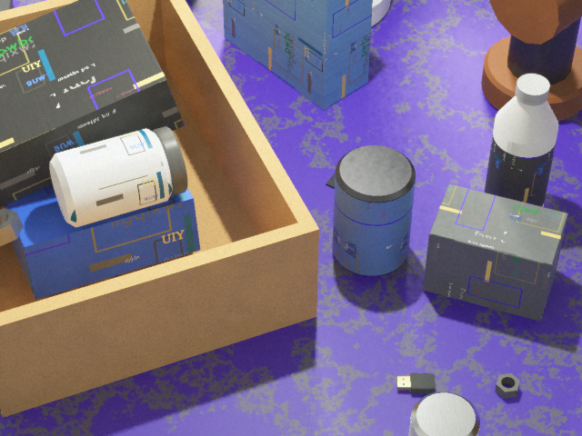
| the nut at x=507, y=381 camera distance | 4.2 ft |
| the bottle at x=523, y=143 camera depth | 4.4 ft |
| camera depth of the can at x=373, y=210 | 4.3 ft |
